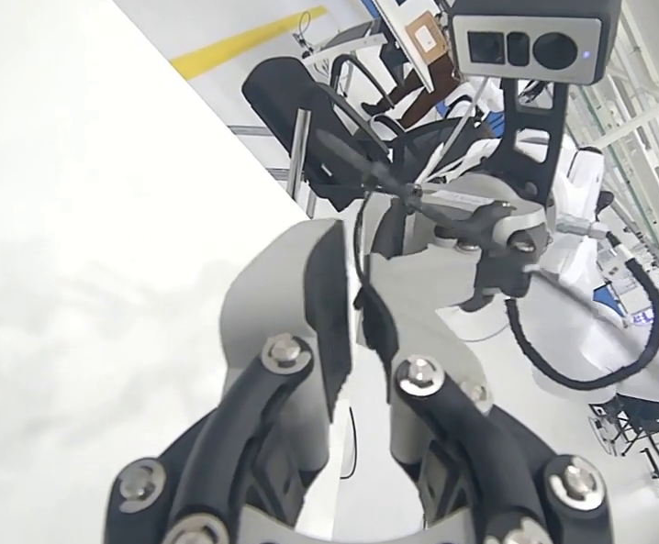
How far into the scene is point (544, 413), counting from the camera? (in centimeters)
388.8 centimeters
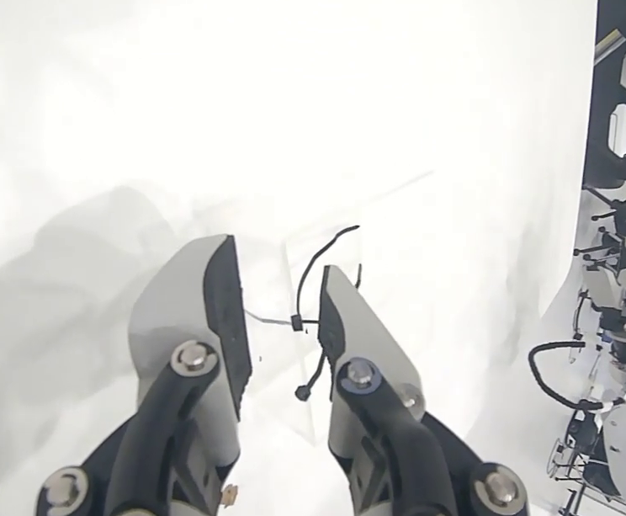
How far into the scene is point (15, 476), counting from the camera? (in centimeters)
11.6 centimeters
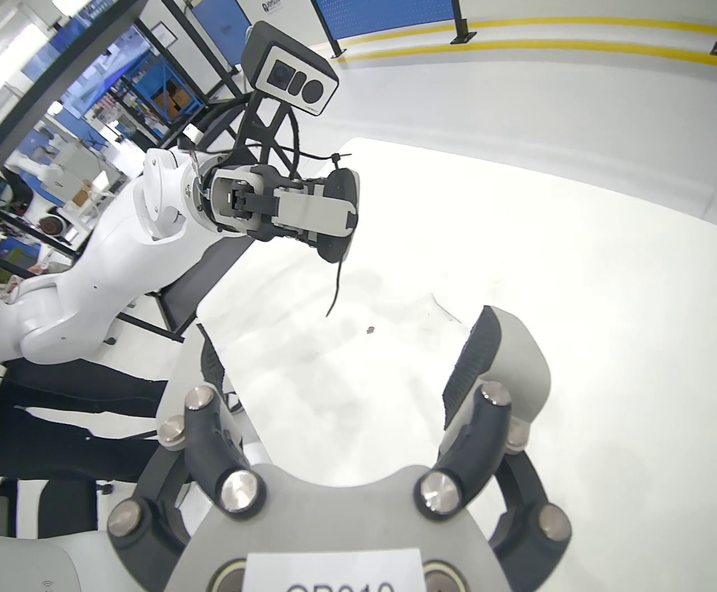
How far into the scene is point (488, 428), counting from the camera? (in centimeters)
6.9 centimeters
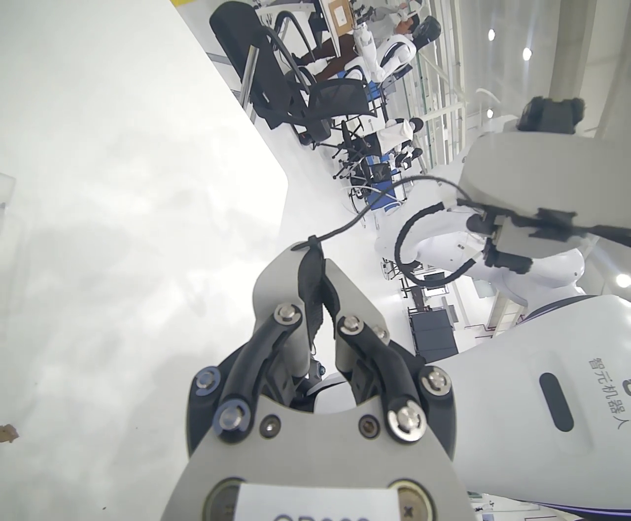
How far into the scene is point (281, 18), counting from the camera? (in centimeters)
103.0 centimeters
